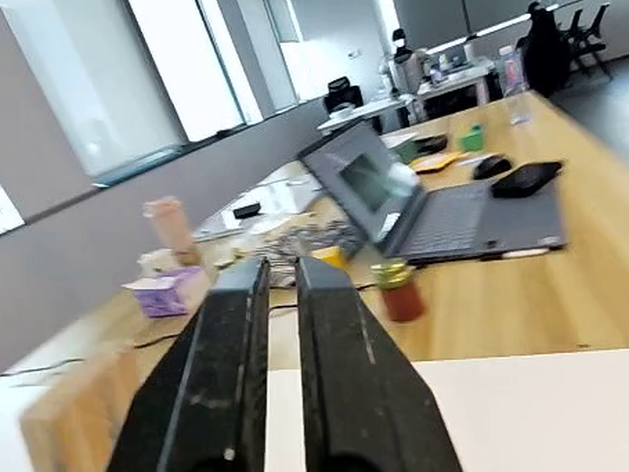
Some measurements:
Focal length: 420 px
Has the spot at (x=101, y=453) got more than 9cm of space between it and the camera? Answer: yes
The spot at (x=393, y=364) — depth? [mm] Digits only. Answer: 65
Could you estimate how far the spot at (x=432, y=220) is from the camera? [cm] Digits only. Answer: 83.7
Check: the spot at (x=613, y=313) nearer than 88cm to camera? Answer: yes
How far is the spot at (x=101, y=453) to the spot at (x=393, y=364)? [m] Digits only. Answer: 0.113
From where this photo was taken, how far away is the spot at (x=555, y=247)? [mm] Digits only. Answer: 609
